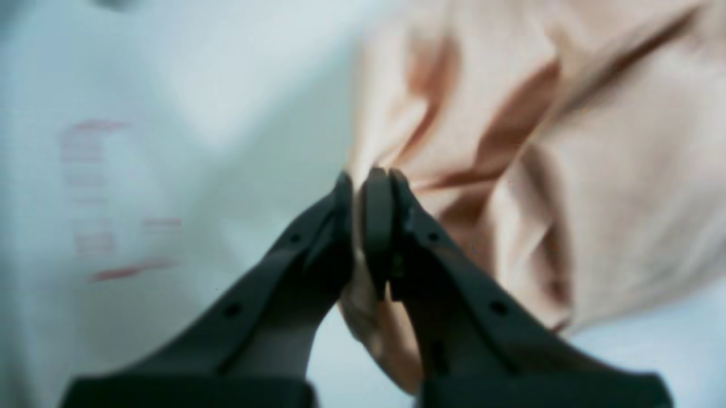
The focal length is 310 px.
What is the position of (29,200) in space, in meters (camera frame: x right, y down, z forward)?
(-0.374, -0.007, 0.332)

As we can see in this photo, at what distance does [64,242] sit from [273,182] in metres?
0.23

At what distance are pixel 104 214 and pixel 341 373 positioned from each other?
274 millimetres

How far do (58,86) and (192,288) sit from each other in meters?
0.30

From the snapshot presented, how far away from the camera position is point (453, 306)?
69 mm

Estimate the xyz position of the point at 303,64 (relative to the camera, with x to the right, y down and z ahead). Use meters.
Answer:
(-0.057, -0.125, 0.269)

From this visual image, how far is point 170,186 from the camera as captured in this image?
11.38 inches

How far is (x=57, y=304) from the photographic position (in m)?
0.29

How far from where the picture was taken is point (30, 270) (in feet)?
0.99

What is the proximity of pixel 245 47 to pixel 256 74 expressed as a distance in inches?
1.23

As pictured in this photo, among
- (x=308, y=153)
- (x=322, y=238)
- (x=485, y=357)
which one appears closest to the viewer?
(x=485, y=357)

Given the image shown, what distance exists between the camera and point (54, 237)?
0.31 meters

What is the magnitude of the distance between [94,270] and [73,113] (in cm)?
18.4

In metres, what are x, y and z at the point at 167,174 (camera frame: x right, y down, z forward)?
(-0.192, -0.031, 0.291)

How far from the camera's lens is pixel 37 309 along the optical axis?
0.29m

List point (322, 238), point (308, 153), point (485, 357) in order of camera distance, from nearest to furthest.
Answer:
point (485, 357) → point (322, 238) → point (308, 153)

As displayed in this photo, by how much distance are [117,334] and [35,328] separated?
94 mm

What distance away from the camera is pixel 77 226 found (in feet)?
0.99

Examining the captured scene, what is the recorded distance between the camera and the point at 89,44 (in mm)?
344

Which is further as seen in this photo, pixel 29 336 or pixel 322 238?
pixel 29 336

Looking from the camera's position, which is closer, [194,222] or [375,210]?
[375,210]

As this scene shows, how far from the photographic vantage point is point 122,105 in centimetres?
31.8

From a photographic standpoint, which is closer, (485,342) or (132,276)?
(485,342)
